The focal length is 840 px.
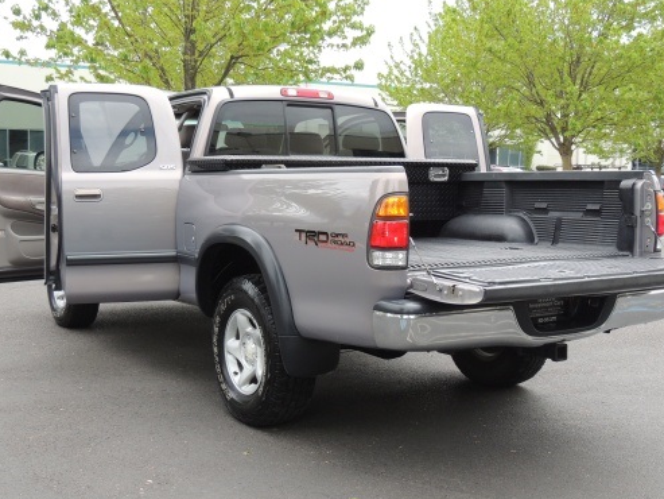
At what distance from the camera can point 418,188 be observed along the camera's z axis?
5977mm

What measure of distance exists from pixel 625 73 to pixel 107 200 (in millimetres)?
19113

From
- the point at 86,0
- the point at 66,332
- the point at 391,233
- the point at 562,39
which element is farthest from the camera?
the point at 562,39

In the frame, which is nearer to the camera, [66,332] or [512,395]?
[512,395]

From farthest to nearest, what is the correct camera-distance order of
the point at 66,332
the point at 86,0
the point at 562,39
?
the point at 562,39 > the point at 86,0 > the point at 66,332

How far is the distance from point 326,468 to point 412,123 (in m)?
4.57

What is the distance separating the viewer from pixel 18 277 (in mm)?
6738

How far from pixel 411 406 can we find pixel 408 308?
171 centimetres

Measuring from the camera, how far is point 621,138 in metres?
25.7

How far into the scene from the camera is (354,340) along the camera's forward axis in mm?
4081

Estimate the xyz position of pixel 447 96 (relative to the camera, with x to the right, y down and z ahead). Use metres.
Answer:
(4.07, -5.37, 29.53)

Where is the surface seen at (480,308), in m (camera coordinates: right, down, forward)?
(0.70, 0.28, 3.95)

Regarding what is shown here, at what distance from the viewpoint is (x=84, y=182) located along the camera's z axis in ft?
18.5

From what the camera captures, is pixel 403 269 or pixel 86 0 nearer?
pixel 403 269

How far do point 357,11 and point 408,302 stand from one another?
50.7ft

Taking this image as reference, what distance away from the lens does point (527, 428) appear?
4977mm

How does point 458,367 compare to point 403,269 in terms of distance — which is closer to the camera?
point 403,269

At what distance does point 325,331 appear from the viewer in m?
4.24

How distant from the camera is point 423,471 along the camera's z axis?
427 centimetres

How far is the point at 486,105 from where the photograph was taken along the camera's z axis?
24.0 m

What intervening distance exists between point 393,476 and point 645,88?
20.3 metres

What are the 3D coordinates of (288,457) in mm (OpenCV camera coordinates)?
(-225, 1090, 4414)

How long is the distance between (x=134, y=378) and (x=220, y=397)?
0.81 m
